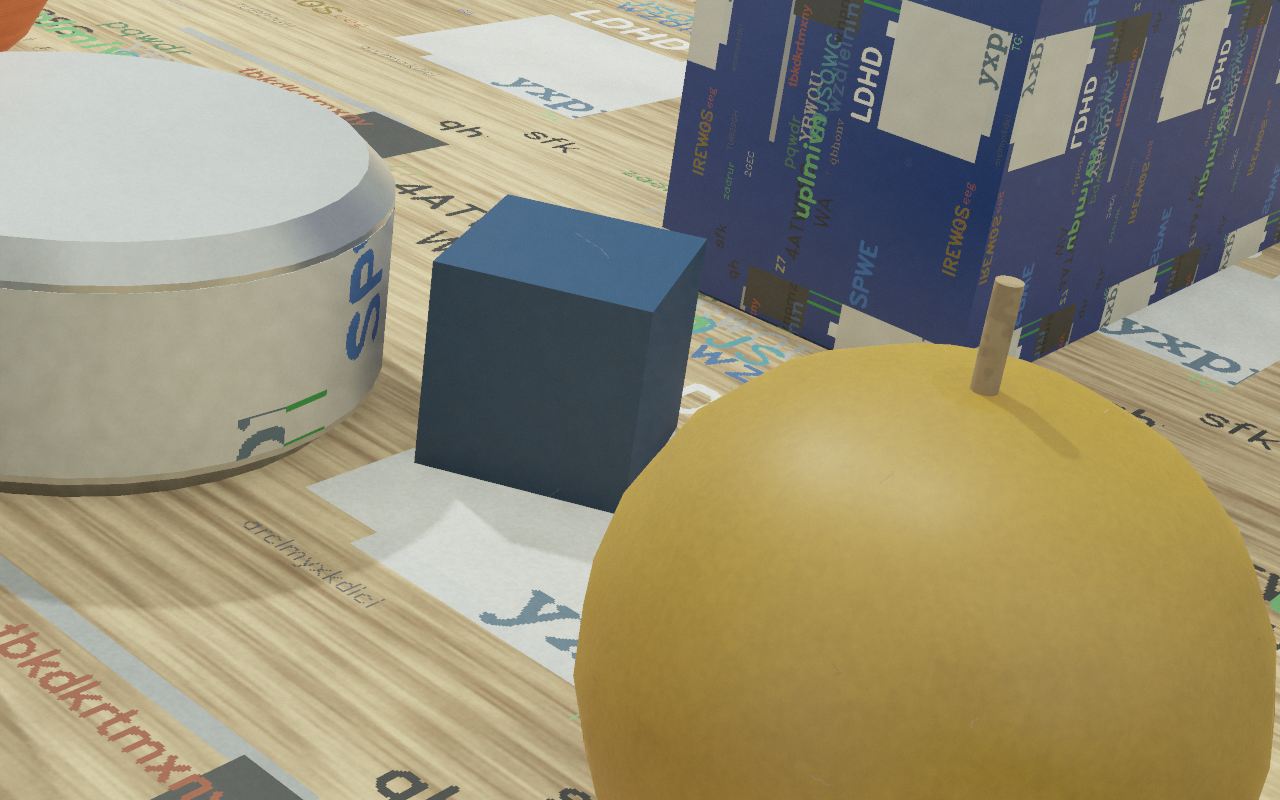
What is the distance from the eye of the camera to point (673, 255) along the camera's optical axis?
25.7 cm

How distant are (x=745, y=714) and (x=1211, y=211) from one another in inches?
9.41

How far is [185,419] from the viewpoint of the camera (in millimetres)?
233

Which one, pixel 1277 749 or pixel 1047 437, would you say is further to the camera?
pixel 1277 749

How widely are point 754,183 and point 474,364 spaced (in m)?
0.082

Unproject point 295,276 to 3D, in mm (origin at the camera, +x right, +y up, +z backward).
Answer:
(-44, 16, -235)

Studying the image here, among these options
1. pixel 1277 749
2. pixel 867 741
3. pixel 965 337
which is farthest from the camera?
pixel 965 337

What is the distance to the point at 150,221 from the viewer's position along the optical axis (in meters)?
0.230

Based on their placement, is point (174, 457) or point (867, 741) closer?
point (867, 741)

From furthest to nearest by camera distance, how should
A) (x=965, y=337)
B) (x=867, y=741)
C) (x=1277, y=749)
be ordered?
(x=965, y=337)
(x=1277, y=749)
(x=867, y=741)

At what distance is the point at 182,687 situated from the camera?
0.204 meters

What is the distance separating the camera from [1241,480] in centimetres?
28.8

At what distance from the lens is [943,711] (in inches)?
5.58

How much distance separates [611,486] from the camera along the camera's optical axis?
0.821 ft

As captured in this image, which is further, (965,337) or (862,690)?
(965,337)

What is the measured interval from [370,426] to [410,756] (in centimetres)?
7.6

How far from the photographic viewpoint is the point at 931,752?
0.464 feet

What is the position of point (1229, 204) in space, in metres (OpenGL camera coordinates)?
(0.114, 0.038, -0.361)

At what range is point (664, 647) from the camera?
0.153m

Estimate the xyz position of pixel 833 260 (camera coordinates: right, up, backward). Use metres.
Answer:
(0.032, 0.023, -0.305)

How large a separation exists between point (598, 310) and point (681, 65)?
0.749ft

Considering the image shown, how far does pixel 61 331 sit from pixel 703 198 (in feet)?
0.422

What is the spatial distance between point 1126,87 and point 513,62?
177 millimetres
